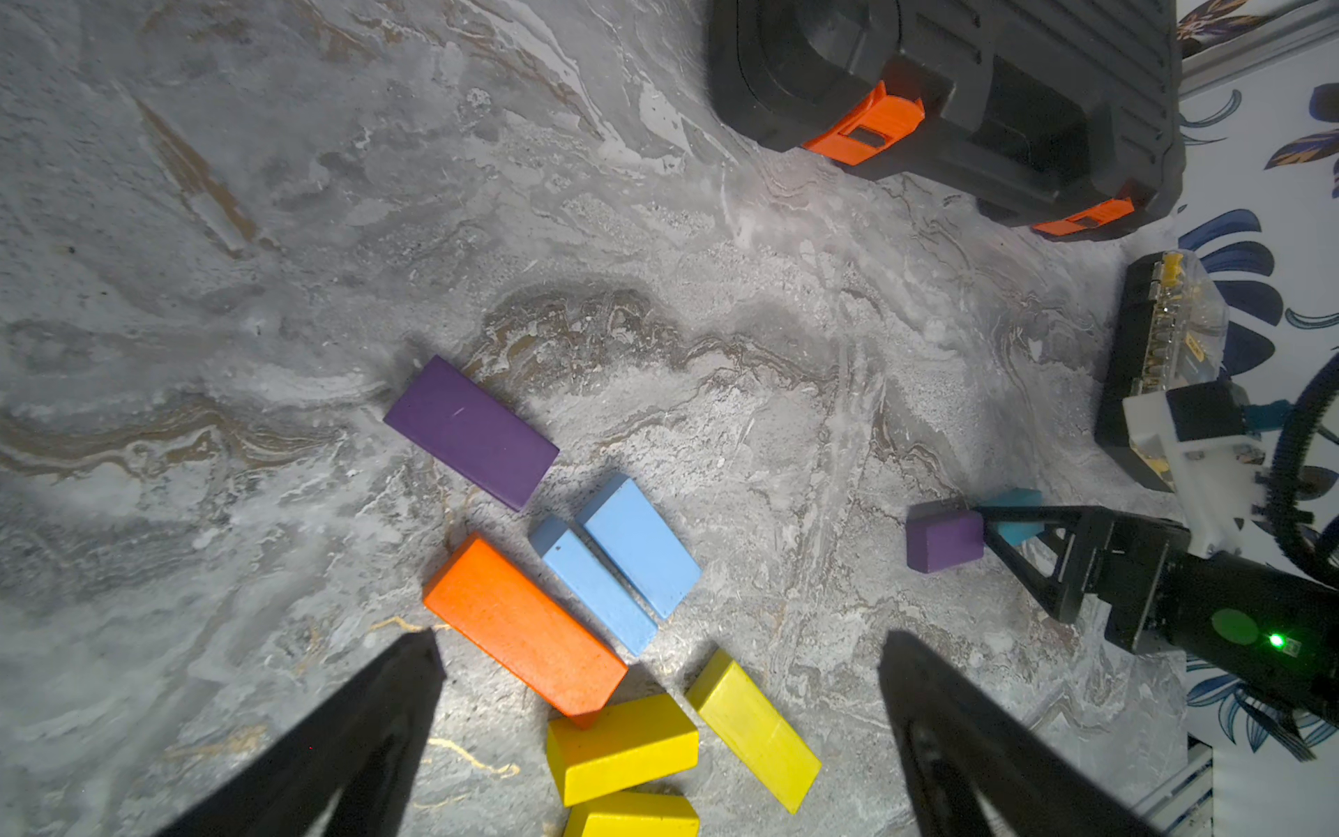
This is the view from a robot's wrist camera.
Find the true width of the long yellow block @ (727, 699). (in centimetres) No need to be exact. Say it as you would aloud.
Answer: three centimetres
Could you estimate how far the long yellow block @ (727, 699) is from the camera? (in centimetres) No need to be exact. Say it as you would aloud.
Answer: twenty-three centimetres
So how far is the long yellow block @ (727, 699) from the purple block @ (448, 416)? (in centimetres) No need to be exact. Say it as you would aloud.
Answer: eighteen centimetres
